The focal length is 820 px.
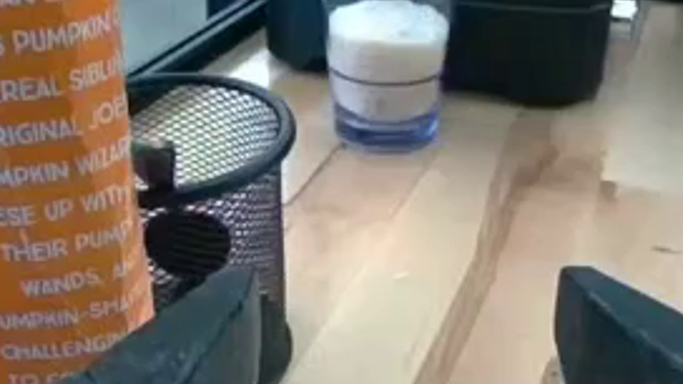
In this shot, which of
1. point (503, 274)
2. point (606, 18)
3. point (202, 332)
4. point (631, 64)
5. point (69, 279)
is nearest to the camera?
point (202, 332)

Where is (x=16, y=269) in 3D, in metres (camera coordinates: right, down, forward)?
(-0.046, 0.011, 0.116)

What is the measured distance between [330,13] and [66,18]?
1.149 feet

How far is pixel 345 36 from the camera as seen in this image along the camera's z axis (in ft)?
1.42

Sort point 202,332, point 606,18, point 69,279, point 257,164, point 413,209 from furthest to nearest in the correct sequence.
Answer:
point 606,18
point 413,209
point 257,164
point 69,279
point 202,332

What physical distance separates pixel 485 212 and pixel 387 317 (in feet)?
0.31

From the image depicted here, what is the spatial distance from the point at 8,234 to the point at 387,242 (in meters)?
0.28

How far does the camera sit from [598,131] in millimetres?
478

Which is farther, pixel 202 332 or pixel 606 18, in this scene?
pixel 606 18

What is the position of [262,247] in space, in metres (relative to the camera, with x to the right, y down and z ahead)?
(-0.027, 0.018, 0.276)

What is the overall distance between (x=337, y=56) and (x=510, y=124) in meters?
0.12

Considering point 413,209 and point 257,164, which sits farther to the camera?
point 413,209

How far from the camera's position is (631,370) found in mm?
84

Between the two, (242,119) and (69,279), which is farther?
(242,119)

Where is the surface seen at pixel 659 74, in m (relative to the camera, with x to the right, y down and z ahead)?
(0.215, -0.080, 0.549)

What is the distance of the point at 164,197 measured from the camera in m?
0.24

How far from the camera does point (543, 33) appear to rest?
487 mm

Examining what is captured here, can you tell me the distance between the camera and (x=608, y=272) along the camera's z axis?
1.191 feet

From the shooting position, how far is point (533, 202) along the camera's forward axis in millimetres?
413

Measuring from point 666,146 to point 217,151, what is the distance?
0.906ft

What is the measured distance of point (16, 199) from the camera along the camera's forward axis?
0.11m

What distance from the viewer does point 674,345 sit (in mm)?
80
